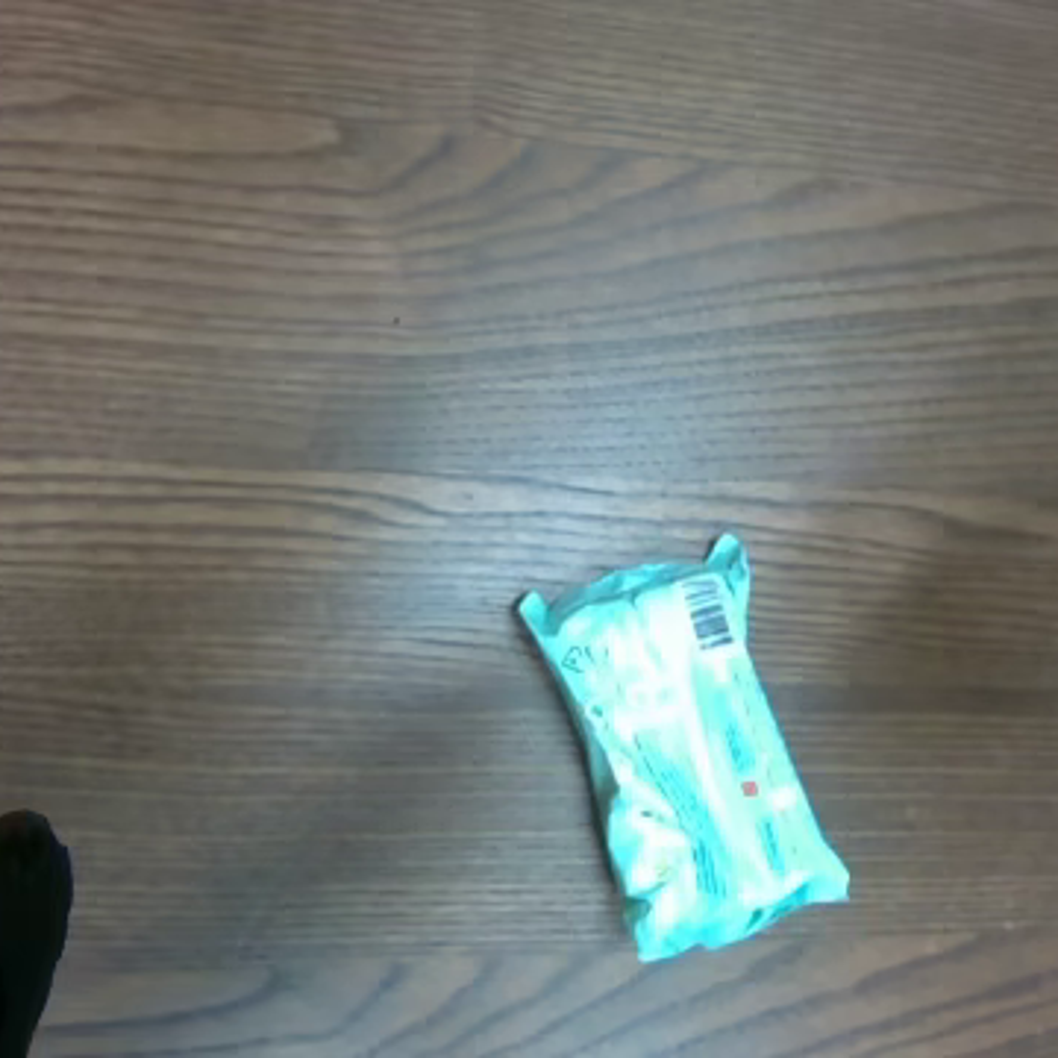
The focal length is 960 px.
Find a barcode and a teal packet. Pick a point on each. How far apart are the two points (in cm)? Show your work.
Barcode: at (700, 589), depth ≈ 31.9 cm
Teal packet: at (727, 862), depth ≈ 30.9 cm
Gap in the image plane ≈ 8.8 cm
Depth gap = 31.9 - 30.9 = 1.0 cm
Total distance = √(gap in the image plane² + depth gap²) = √(8.8² + 1.0²) = 8.9 cm
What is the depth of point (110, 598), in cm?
30.5
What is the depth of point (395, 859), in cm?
31.7
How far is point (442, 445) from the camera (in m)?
0.328
